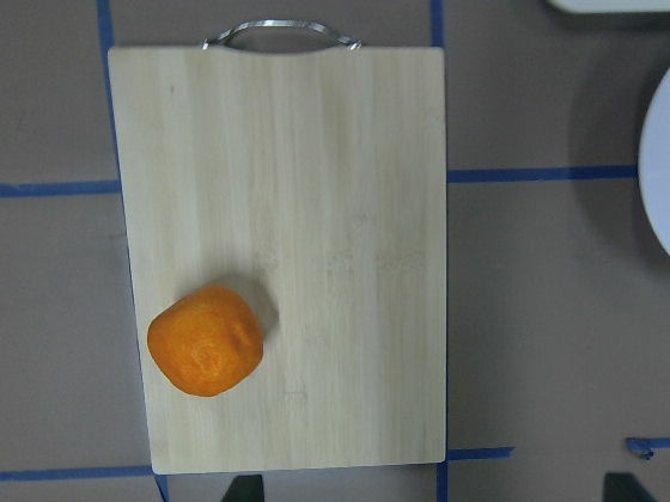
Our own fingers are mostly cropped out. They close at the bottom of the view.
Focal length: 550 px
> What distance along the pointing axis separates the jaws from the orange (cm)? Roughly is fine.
18 cm
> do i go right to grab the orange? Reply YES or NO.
NO
